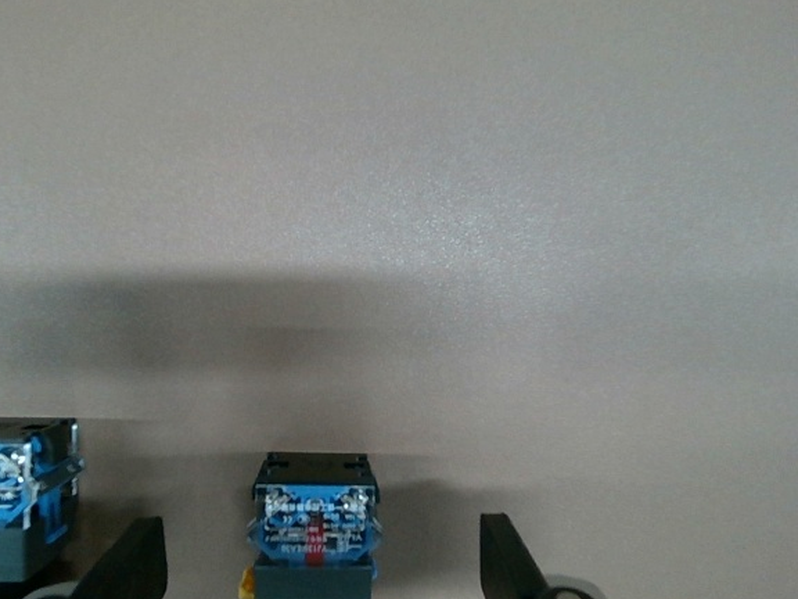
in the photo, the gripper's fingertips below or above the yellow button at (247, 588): above
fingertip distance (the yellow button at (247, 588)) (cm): 2.8
